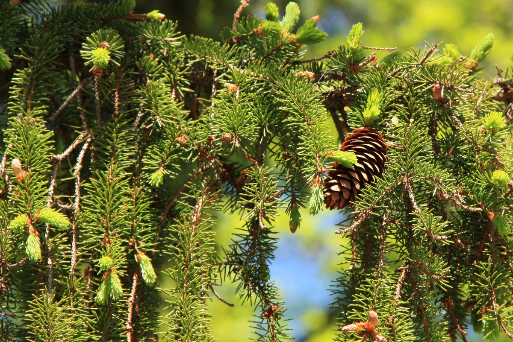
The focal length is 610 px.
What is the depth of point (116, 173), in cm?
72.1
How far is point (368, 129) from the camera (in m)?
0.69
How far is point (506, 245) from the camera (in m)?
0.68
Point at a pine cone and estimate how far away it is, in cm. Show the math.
Location: (362, 169)
Endpoints: (330, 209), (378, 133)
Apparent size = √((378 - 330)² + (209 - 133)²) = 90 px
True size ≈ 10.0 cm
Distance = focal length × true size / apparent size = 610 × 10.0 / 90 = 67.8 cm
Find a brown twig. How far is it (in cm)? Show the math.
Location: (77, 205)
Endpoints: (72, 283), (87, 138)
Apparent size = √((87 - 72)² + (283 - 138)²) = 146 px
True size ≈ 17.0 cm
Distance = focal length × true size / apparent size = 610 × 17.0 / 146 = 71.0 cm
